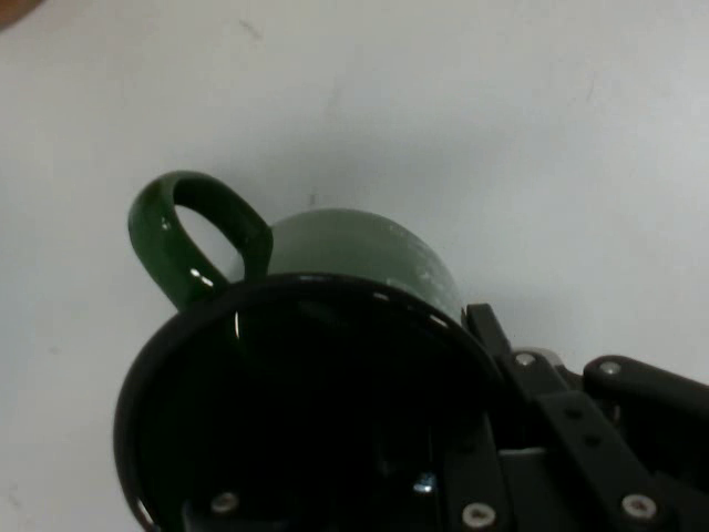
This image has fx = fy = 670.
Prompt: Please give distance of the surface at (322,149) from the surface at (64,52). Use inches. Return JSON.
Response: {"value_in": 4.6}

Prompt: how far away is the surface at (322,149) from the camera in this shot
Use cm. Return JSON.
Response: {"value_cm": 26.7}

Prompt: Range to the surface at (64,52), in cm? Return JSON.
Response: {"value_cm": 28.2}

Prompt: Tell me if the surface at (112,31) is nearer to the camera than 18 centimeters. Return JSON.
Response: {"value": false}

